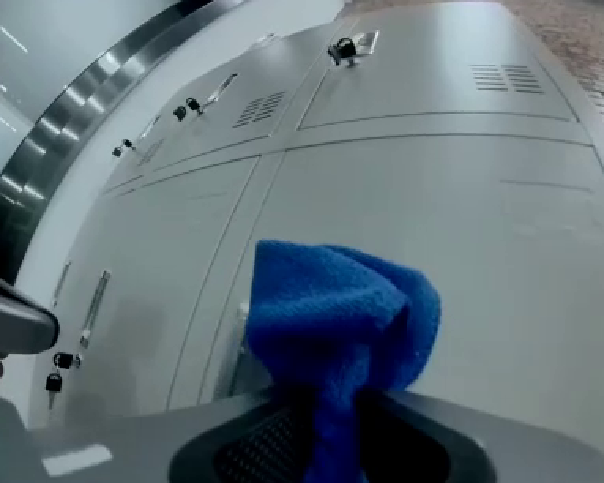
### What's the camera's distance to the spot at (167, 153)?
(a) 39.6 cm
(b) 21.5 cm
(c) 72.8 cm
(a)

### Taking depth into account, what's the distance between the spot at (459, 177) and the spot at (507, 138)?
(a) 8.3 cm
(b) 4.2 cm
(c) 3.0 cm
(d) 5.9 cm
(d)

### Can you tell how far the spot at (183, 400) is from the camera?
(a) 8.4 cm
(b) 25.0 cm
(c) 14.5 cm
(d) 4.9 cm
(c)

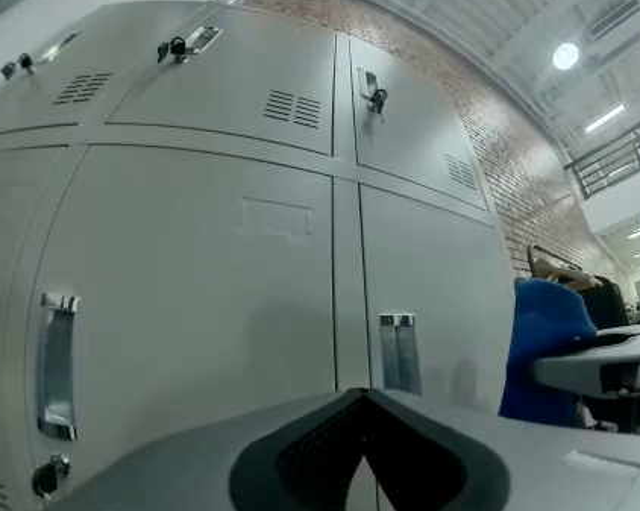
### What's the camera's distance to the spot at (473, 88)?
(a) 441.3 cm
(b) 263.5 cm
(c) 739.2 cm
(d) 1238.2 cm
(b)

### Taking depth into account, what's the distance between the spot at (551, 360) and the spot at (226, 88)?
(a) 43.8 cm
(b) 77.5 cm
(a)

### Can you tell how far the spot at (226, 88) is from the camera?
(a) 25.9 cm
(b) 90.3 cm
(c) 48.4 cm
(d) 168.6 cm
(a)

